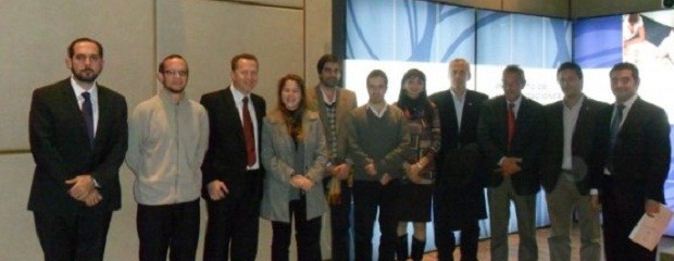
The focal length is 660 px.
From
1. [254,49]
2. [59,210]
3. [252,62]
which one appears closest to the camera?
[59,210]

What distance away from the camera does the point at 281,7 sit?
17.5ft

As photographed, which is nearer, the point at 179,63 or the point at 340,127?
the point at 179,63

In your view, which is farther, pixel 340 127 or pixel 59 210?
pixel 340 127

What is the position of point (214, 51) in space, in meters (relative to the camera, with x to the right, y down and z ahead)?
(-0.92, -0.59, 4.99)

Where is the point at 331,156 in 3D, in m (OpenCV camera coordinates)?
(-0.04, 0.18, 4.66)

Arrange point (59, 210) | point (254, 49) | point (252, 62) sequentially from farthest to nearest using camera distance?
point (254, 49) → point (252, 62) → point (59, 210)

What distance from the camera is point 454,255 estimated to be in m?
6.05

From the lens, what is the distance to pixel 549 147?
4754 mm

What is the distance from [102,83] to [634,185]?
141 inches

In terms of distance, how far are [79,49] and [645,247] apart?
366cm

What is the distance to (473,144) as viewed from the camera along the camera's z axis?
496 centimetres

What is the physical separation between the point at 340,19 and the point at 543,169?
6.82 ft

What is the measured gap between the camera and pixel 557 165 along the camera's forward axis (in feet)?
15.4

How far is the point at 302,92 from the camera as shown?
14.2ft

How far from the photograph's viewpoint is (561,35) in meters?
7.68

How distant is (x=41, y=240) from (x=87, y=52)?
3.39 feet

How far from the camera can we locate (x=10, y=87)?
4.09 m

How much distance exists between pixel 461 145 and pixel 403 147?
60 cm

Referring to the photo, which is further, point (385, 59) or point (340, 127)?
point (385, 59)

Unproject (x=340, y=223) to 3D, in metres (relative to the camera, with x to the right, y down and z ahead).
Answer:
(0.03, 0.67, 4.79)

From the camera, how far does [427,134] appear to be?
4.77 metres

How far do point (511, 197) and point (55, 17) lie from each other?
133 inches
